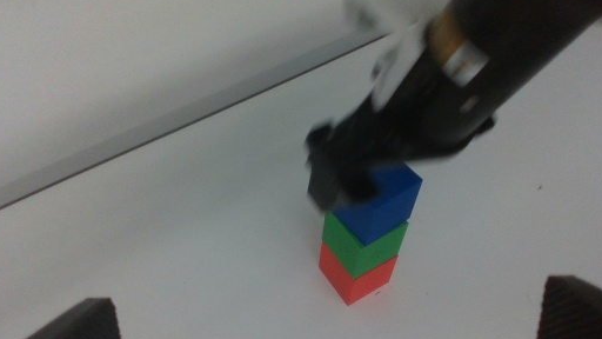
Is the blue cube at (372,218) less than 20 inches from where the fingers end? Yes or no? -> Yes
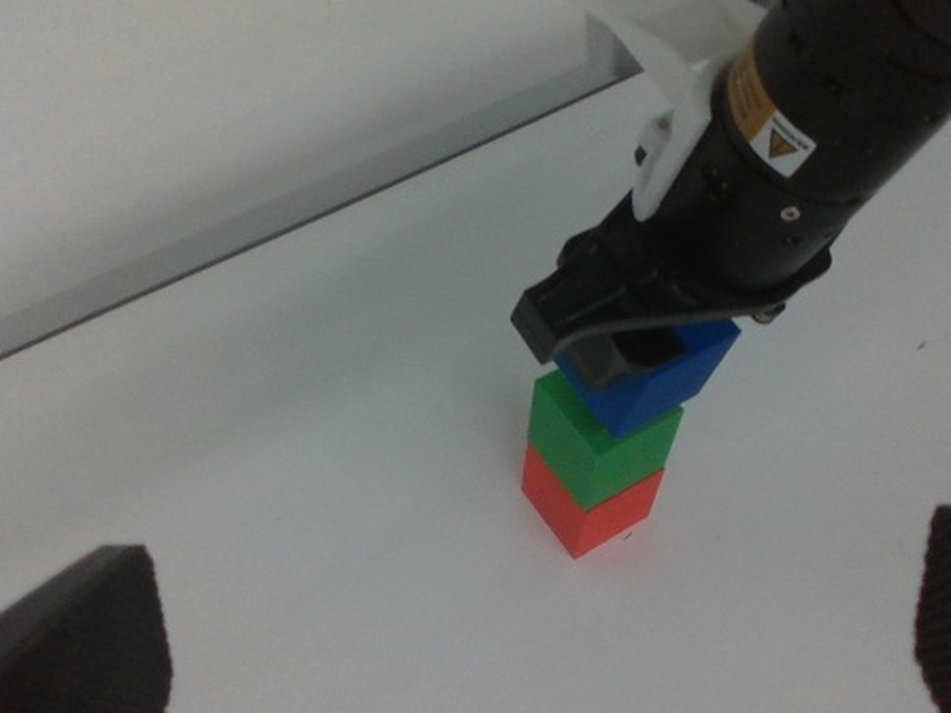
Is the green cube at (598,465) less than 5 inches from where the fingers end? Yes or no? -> No
